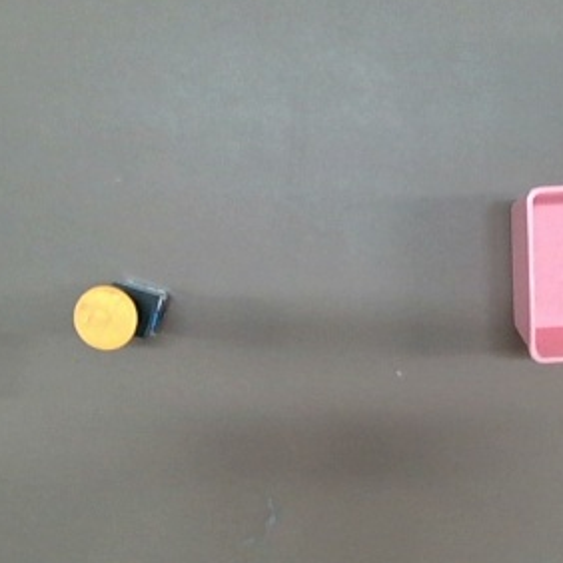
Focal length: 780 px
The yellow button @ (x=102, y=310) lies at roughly 460mm from the camera.
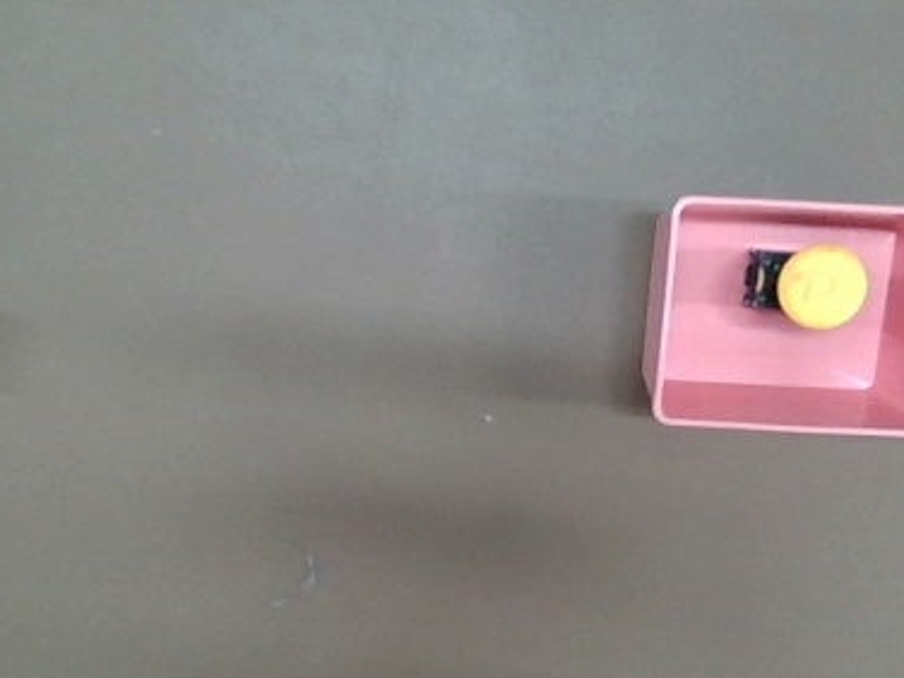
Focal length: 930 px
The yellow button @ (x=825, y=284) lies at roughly 423mm from the camera.
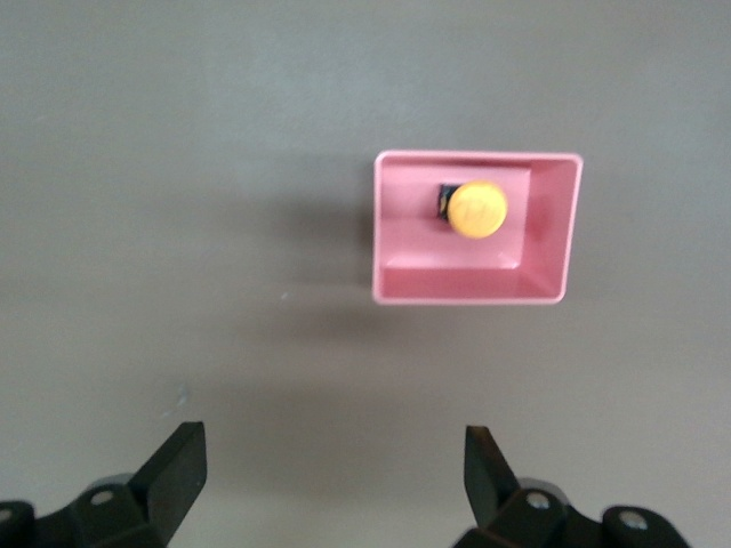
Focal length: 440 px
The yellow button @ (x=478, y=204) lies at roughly 299mm from the camera.
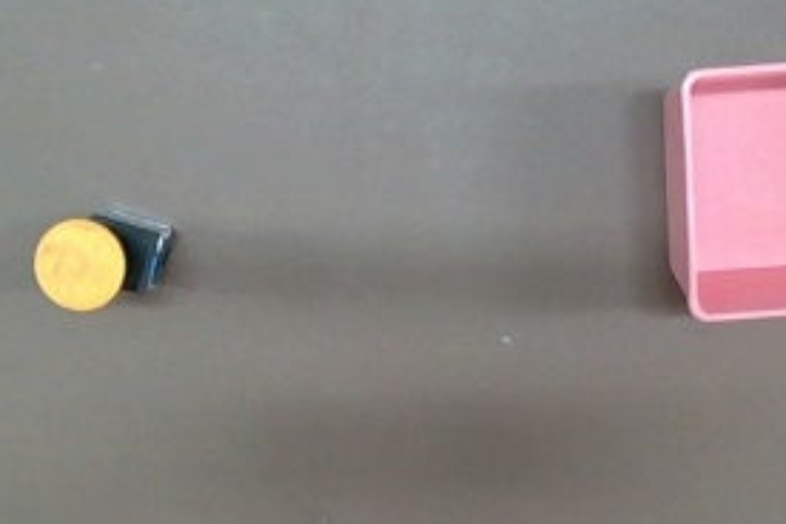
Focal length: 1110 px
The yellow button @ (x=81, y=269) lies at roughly 458mm from the camera.
